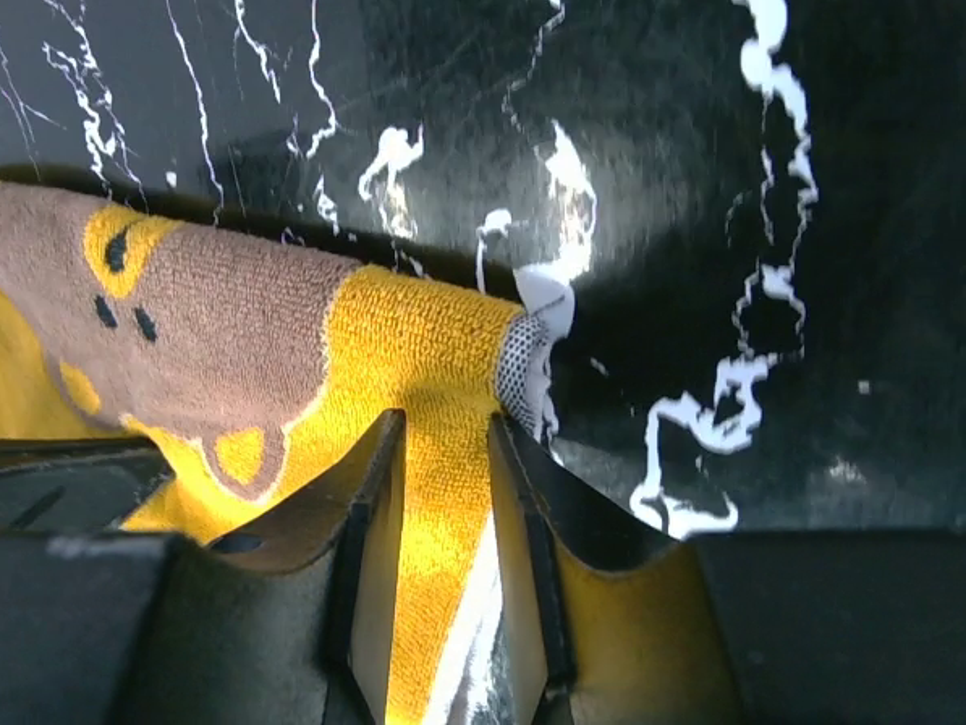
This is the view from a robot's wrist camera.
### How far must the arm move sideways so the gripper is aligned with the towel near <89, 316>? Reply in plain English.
Something like 11.2 centimetres left.

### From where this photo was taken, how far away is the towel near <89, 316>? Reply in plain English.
About 19.6 centimetres.

